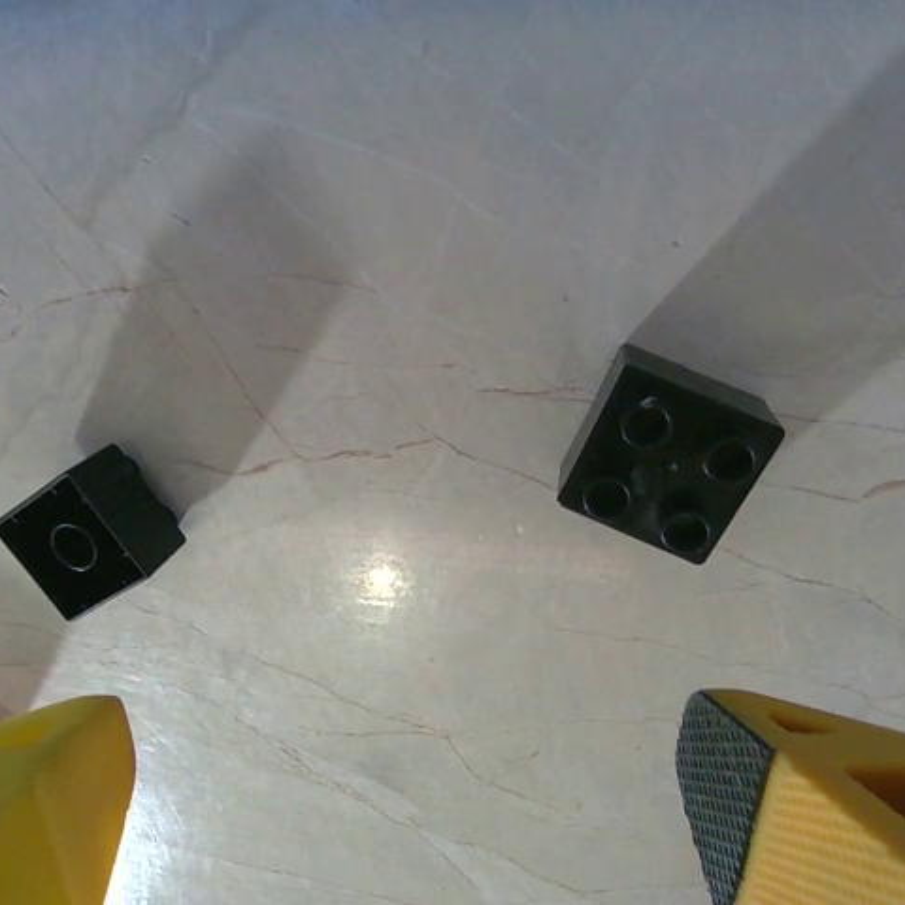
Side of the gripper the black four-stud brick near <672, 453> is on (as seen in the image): right
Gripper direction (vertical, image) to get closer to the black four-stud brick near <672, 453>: up.
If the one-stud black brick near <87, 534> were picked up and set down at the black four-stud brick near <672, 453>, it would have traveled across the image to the right.
